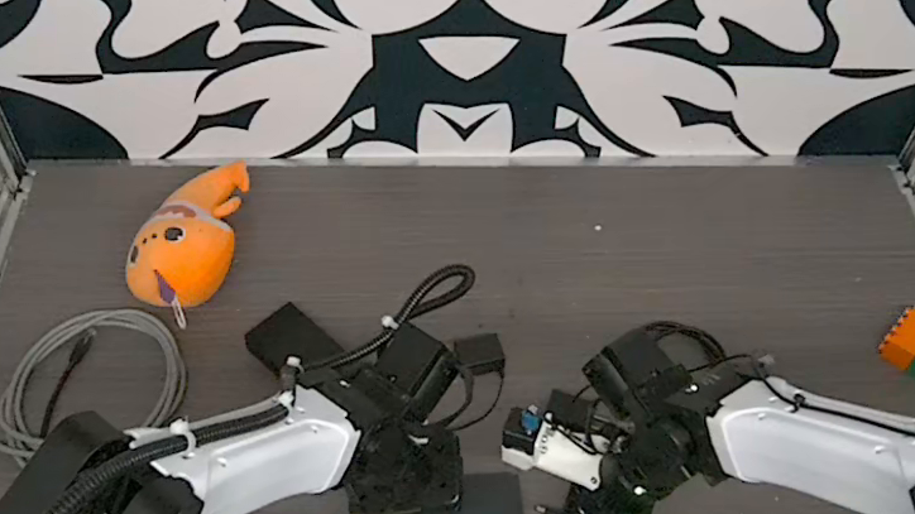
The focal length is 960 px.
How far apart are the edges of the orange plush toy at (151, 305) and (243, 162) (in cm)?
24.9
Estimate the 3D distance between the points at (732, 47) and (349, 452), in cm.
76.8
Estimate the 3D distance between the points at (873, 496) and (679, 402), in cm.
16.1
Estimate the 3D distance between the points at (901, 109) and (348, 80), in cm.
71.4
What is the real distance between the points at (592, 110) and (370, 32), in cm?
30.8
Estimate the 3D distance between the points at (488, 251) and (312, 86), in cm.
30.5
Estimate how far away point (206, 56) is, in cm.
116.1
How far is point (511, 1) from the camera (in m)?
1.11
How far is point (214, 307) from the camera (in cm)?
106.7
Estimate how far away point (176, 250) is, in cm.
103.6
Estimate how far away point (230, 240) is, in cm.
107.2
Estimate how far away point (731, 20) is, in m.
1.14
